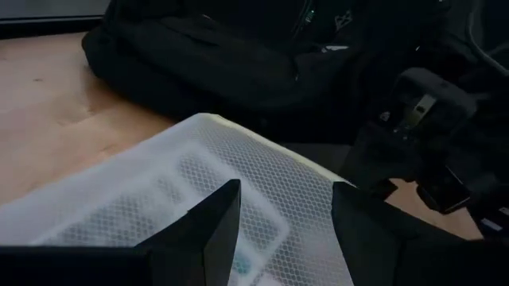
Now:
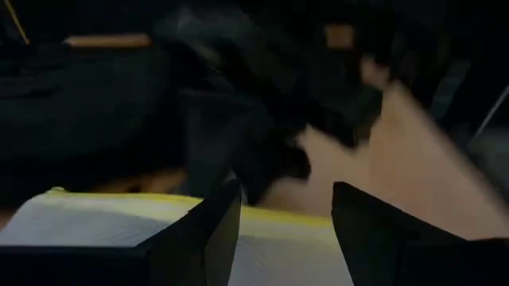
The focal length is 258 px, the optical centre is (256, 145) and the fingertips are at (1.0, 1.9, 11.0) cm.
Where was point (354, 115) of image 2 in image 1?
[474, 190]
